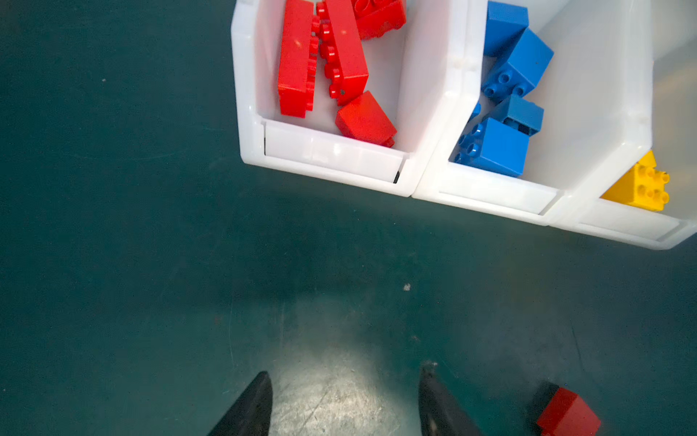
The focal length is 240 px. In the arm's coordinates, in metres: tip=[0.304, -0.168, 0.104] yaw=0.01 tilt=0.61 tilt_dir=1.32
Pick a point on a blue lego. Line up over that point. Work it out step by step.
Blue lego: pixel (519, 68)
Where the gripper would land: (324, 312)
Gap right in the picture ≈ 0.151 m
Gap up in the picture ≈ 0.177 m
Picture right, in the arm's axes = (cos(yaw), sin(yaw)) = (cos(0.01), sin(0.01)) = (1.000, 0.010)
Picture up, in the arm's axes = (-sin(yaw), cos(yaw)) = (-0.010, 1.000)
Move = gap right · picture right + gap up · picture up = 0.151 · (1.000, 0.010) + 0.177 · (-0.010, 1.000) = (0.149, 0.179) m
New position = tip + move = (0.304, -0.168) + (0.149, 0.179) = (0.453, 0.011) m
Distance to move = √(0.149² + 0.179²) = 0.233 m
Lined up to begin with (within 0.02 m)? 0.233 ≥ 0.02, so no
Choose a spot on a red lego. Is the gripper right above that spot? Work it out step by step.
Red lego: pixel (567, 418)
Where the gripper would land: (324, 312)
Gap right in the picture ≈ 0.201 m
Gap up in the picture ≈ -0.087 m
Picture right, in the arm's axes = (cos(yaw), sin(yaw)) = (cos(0.01), sin(0.01)) = (1.000, 0.010)
Picture up, in the arm's axes = (-sin(yaw), cos(yaw)) = (-0.010, 1.000)
Move = gap right · picture right + gap up · picture up = 0.201 · (1.000, 0.010) + (-0.087) · (-0.010, 1.000) = (0.202, -0.085) m
New position = tip + move = (0.304, -0.168) + (0.202, -0.085) = (0.506, -0.253) m
Distance to move = √(0.202² + (-0.085)²) = 0.219 m
Lined up (within 0.02 m)? 0.219 ≥ 0.02, so no
